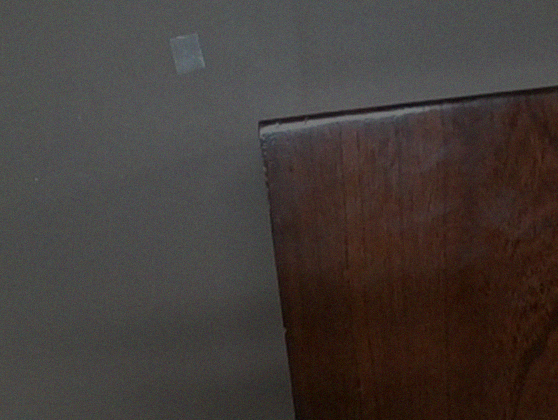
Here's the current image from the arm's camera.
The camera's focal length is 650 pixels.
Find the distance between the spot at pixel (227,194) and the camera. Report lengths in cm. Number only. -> 55.2
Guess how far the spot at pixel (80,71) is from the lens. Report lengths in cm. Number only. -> 54.6
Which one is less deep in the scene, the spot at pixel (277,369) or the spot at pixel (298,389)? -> spot at pixel (298,389)
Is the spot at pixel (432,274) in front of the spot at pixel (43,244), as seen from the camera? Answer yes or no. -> yes
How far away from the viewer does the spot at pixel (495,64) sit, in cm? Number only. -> 54.3
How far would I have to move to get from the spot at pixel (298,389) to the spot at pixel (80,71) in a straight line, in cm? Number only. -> 33.8
